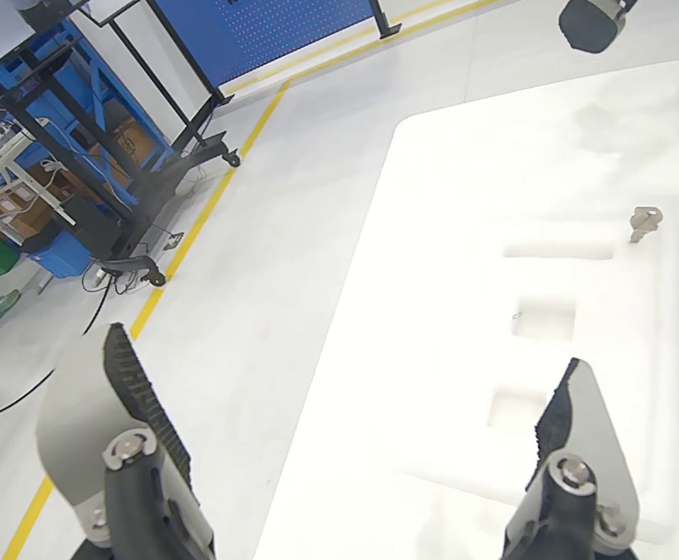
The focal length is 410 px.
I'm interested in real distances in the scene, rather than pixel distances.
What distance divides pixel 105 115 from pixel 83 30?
21.38 inches

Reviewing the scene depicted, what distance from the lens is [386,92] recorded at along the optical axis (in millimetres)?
2396

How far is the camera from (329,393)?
0.419 meters

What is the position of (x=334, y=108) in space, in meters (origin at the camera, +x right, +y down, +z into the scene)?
(-0.029, -1.024, 2.588)

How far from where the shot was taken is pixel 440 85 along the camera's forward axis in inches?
85.39

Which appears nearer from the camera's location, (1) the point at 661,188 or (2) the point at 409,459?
(2) the point at 409,459

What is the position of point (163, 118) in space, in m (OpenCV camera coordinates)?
(-1.318, -1.203, 3.232)

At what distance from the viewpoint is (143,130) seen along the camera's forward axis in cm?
305.1

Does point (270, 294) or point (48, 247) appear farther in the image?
point (48, 247)

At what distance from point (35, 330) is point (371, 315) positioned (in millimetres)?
2744

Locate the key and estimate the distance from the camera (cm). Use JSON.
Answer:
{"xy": [646, 224], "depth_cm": 35.9}

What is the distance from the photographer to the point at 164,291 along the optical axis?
2.037 metres

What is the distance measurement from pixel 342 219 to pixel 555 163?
126.9 centimetres

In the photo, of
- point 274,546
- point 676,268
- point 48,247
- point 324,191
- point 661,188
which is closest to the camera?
point 274,546

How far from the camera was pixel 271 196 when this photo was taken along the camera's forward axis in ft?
7.174

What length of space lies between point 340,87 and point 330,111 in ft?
0.934

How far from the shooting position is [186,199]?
269.5 cm

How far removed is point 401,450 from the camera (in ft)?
1.121
